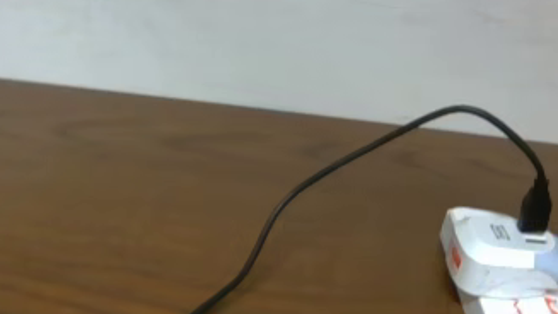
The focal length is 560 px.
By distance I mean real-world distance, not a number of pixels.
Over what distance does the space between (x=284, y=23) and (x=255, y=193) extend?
0.690ft

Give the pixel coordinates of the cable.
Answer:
(253, 258)

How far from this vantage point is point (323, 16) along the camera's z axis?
0.588 meters

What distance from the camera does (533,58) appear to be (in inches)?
23.23

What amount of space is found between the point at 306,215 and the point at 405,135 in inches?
8.33

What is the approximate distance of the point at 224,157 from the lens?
0.529 meters

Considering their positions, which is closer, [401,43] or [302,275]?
[302,275]

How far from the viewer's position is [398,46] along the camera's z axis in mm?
597

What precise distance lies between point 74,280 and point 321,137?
31.2 centimetres

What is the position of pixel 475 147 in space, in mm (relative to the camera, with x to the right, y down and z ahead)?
(213, -10, 603)

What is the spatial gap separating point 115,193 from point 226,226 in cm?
10.0

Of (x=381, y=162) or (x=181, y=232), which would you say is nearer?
(x=181, y=232)

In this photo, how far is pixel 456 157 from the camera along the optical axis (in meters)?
0.577

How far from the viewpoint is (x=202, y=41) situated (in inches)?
24.02

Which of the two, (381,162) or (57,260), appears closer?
(57,260)

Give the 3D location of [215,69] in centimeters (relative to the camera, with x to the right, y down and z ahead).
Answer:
(-7.0, -9.6, 62.3)

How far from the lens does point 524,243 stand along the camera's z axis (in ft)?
1.111

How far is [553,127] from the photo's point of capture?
62.2 cm
